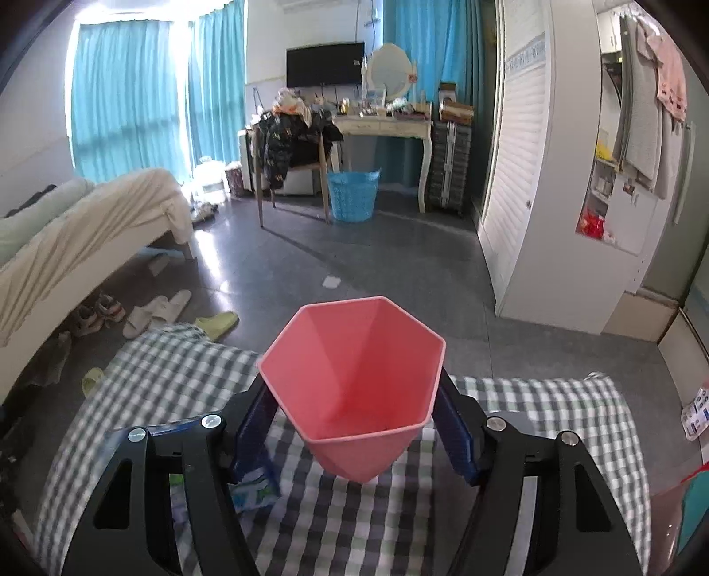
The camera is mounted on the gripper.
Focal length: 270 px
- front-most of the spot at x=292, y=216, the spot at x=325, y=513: The spot at x=325, y=513.
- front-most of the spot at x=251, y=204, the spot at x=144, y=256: The spot at x=144, y=256.
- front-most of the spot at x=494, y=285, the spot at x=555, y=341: The spot at x=555, y=341.
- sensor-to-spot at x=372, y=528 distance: 0.130 metres.
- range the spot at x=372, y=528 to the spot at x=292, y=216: 1.942 metres.
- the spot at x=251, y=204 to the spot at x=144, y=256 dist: 1.018 metres.
